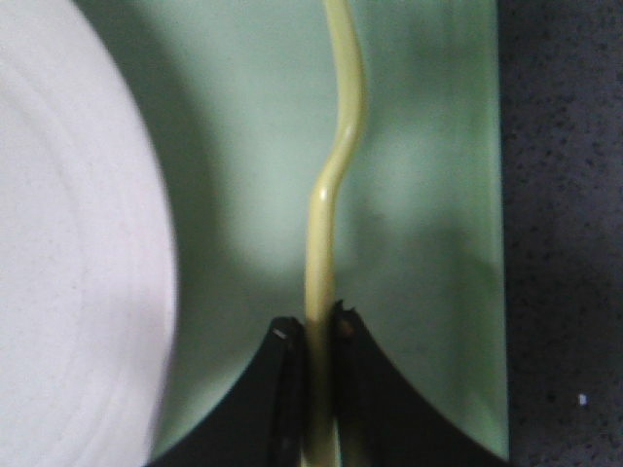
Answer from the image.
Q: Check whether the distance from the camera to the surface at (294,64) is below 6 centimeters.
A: no
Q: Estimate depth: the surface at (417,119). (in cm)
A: 13.9 centimeters
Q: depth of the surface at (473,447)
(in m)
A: 0.063 meters
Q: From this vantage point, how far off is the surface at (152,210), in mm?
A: 120 millimeters
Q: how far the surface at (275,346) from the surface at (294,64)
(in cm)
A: 8.4 centimeters
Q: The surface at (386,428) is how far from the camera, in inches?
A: 2.7 inches
